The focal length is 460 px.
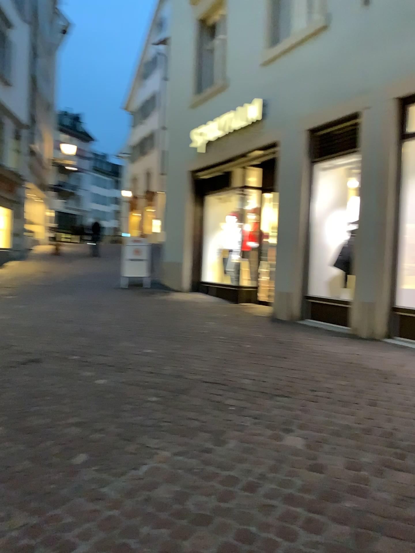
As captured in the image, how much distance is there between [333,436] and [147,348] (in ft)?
8.27

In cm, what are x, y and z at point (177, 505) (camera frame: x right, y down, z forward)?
(-13, 108, 210)

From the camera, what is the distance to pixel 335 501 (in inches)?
81.7

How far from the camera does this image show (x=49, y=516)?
206 centimetres

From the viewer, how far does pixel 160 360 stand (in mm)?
4336

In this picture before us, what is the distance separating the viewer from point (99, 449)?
2.64 m

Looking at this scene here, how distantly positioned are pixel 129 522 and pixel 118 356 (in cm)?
259

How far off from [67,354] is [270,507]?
122 inches

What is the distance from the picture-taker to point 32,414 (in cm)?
318

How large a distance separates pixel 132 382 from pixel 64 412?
2.22 feet

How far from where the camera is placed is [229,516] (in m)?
2.01

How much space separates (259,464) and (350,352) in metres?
2.36

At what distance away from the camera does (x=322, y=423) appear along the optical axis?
286 centimetres

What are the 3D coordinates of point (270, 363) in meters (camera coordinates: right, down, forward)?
(0.57, 0.83, 4.14)

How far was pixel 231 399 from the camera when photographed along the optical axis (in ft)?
10.8

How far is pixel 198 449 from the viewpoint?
2607mm

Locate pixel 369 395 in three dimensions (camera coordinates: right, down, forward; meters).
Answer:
(1.16, 0.89, 3.28)
